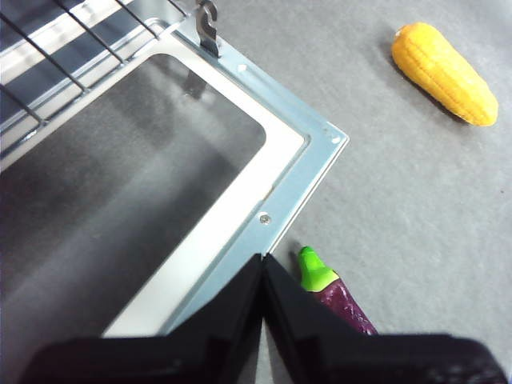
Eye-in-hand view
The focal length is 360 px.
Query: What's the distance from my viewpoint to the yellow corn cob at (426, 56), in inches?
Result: about 13.8 in
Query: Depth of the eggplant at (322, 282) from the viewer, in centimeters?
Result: about 25.5 cm
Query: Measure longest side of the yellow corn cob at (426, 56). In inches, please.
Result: about 5.4 in
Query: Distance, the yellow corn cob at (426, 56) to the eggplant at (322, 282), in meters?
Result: about 0.244 m
